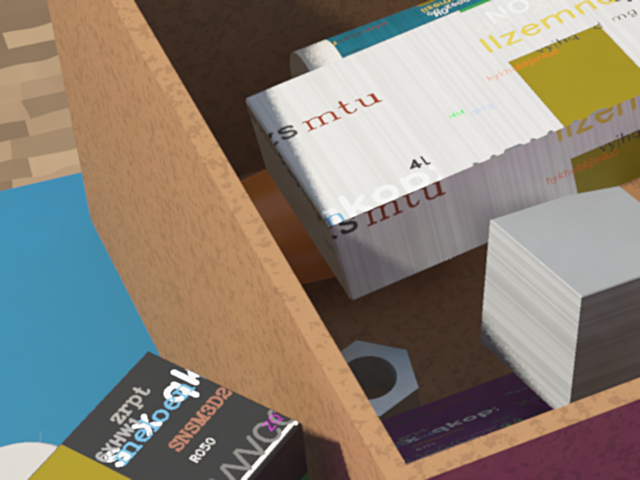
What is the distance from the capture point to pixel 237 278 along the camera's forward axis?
0.813 m

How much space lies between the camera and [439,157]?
0.847 m

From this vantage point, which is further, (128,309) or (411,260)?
(128,309)

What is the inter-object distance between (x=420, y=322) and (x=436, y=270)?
33 millimetres

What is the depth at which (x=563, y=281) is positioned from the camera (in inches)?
32.16

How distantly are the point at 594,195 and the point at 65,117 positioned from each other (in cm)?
129.7

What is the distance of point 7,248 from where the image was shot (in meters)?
1.095

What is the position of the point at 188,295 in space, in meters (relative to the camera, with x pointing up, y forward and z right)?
(-0.022, 0.919, -0.051)

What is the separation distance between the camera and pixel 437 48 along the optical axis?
35.43 inches

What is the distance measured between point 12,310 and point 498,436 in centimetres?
41.0

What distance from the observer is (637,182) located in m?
1.091

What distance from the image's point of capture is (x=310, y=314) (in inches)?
29.42

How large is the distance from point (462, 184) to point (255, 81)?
0.256 m

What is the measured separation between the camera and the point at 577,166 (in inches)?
33.72

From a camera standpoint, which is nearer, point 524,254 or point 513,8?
point 524,254

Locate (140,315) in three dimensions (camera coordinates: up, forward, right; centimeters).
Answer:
(-3.4, 105.6, -8.1)

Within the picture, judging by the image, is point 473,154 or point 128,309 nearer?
point 473,154
